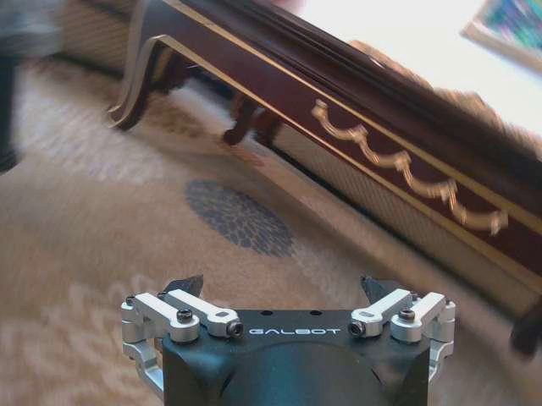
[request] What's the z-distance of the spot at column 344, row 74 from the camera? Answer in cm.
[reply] 72.9
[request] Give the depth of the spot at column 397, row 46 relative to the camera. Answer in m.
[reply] 2.610
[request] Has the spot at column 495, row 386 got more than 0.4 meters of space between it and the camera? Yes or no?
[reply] yes
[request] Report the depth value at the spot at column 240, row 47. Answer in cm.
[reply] 82.6
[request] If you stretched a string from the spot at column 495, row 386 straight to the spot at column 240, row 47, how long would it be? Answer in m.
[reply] 1.143
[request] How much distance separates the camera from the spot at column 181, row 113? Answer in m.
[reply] 1.665
